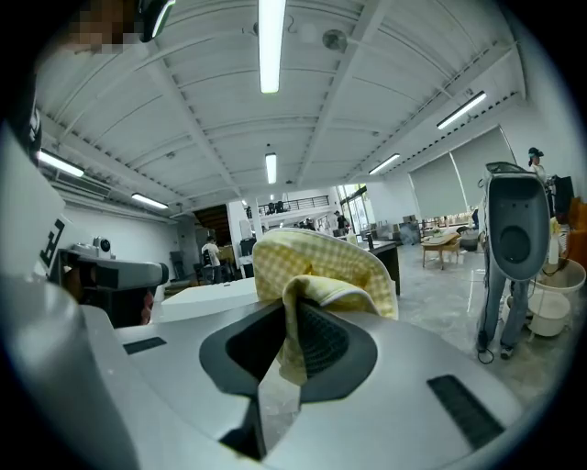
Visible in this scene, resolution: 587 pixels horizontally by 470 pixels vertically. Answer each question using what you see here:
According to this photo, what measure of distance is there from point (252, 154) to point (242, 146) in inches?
13.86

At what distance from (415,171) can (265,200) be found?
5147 millimetres

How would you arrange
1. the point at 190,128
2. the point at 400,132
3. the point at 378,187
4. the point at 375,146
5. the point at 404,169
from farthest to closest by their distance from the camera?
the point at 378,187 → the point at 404,169 → the point at 375,146 → the point at 400,132 → the point at 190,128

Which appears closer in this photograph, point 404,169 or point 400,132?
point 400,132

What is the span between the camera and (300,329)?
0.323 feet

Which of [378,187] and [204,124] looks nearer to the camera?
[204,124]

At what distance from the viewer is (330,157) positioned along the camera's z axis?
325.8 cm

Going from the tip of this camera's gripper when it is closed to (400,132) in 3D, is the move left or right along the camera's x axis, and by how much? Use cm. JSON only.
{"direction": "right", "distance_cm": 233.2}

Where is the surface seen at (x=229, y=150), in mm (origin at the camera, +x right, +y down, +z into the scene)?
(-1212, -1573, 2306)

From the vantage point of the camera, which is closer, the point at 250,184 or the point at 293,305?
the point at 293,305

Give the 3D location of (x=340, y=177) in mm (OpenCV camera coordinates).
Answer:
(1679, -1931, 4592)

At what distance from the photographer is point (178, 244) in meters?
4.66

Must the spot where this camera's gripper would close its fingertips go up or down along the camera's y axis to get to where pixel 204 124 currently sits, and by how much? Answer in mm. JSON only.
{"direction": "up", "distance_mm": 1642}

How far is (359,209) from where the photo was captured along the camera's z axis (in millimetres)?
5019

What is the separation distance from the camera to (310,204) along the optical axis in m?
5.08

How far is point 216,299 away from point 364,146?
13.589ft

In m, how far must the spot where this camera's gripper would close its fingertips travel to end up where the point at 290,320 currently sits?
0.02

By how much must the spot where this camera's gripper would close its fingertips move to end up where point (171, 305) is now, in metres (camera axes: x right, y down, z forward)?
(-1.511, 0.855, 1.175)

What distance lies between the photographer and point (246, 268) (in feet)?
12.56

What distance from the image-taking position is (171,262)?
419.7cm

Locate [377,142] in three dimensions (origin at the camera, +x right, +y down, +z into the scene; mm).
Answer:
(2027, -2155, 2712)

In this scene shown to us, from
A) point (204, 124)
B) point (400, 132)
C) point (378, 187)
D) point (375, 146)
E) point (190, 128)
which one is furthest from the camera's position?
point (378, 187)

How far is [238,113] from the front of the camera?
154.5cm

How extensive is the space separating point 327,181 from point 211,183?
142.74 inches

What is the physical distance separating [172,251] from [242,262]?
322.6 centimetres

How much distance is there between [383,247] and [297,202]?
3.83 metres

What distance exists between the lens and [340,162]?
11.844ft
